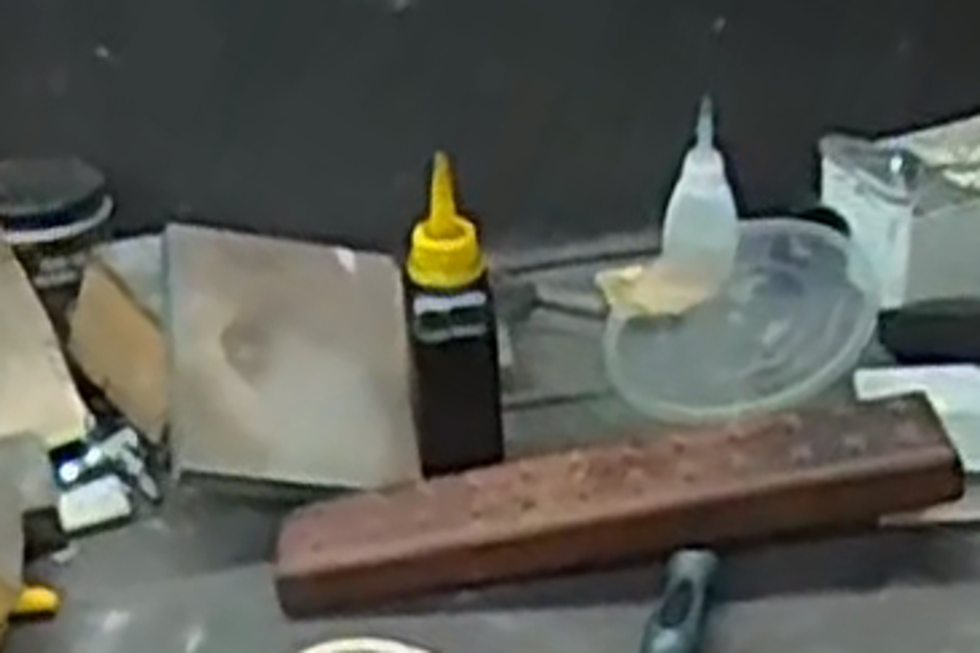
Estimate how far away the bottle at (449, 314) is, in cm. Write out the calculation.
Edges: (438, 151), (463, 472)
True size: about 12.1 cm
Size in pixels = sqrt((463 - 438)^2 + (472 - 151)^2) = 322 px
Focal length: about 1890 px
Depth = focal length * true size / size in pixels = 1890 * 12.1 / 322 = 71.0 cm
